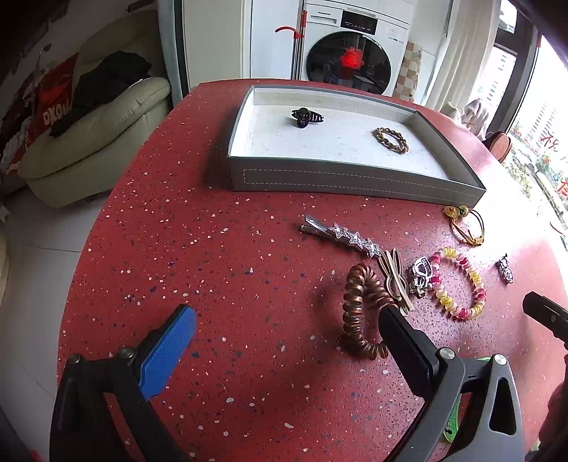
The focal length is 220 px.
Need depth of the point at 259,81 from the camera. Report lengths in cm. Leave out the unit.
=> 39.0
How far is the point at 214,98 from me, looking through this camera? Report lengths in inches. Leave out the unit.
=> 12.8
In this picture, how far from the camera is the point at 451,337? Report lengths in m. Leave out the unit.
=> 0.122
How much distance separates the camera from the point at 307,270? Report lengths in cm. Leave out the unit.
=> 14.9
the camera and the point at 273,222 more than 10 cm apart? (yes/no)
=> Yes
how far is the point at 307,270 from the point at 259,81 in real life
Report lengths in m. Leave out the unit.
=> 0.455
